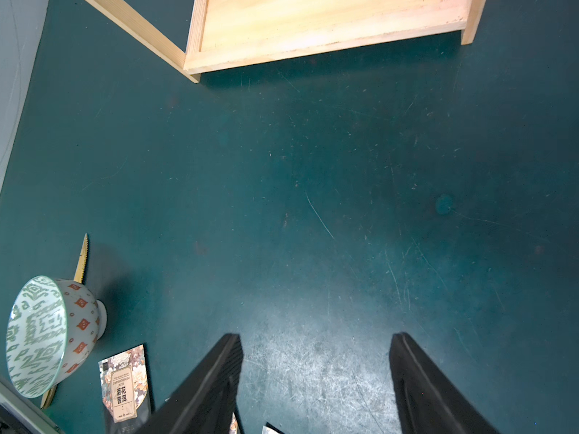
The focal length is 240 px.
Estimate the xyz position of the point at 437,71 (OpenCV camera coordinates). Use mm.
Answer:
(130, -120, 201)

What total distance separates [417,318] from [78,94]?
0.592m

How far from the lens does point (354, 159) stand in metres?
0.222

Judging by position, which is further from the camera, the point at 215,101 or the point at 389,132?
the point at 215,101

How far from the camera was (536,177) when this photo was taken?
0.533 feet

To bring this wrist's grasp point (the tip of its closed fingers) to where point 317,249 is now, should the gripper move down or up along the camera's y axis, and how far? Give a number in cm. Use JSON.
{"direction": "up", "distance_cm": 2.1}

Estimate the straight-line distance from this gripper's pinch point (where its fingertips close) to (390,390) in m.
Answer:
0.139

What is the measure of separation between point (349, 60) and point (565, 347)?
0.897 ft

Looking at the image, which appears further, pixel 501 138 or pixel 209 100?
pixel 209 100

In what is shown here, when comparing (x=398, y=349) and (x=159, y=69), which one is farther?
(x=159, y=69)

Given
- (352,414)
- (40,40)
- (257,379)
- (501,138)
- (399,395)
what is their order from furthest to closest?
(40,40)
(257,379)
(352,414)
(501,138)
(399,395)

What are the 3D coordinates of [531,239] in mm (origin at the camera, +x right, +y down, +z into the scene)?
(173, 15, 160)

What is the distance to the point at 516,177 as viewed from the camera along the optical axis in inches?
6.59

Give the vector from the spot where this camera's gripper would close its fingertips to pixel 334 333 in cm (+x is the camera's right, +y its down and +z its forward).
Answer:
(3.1, 4.6, 11.4)

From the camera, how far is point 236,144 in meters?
0.284

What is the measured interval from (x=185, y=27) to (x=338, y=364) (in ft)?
1.437

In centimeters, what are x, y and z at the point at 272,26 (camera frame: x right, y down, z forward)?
(-1.8, -19.1, 26.0)

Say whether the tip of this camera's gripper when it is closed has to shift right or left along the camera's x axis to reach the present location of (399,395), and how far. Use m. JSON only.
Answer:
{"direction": "right", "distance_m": 0.031}

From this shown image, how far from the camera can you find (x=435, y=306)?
180mm

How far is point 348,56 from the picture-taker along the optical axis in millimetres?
240

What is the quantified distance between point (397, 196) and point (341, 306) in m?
0.101

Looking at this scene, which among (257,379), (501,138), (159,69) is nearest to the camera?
(501,138)

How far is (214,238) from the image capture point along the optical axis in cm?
27.9

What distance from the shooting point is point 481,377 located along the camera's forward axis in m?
0.163

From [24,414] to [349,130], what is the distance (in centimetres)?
55.1

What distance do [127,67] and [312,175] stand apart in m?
0.364

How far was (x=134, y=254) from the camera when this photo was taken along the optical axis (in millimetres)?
330
